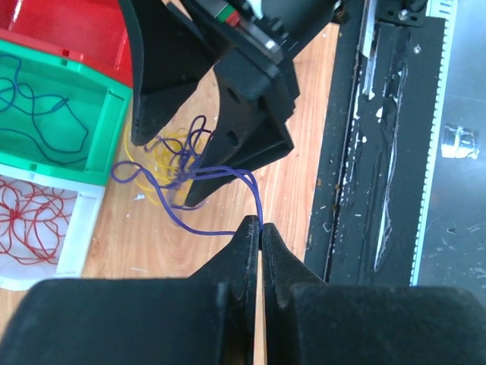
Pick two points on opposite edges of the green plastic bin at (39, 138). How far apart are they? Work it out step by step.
Real size ≈ 12.0 cm
Edge pixels: (4, 163), (36, 51)
Size in pixels = √((36 - 4)² + (163 - 51)²) = 116 px
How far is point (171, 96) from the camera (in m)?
0.22
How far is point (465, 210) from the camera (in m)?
0.47
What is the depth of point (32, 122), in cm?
40.1
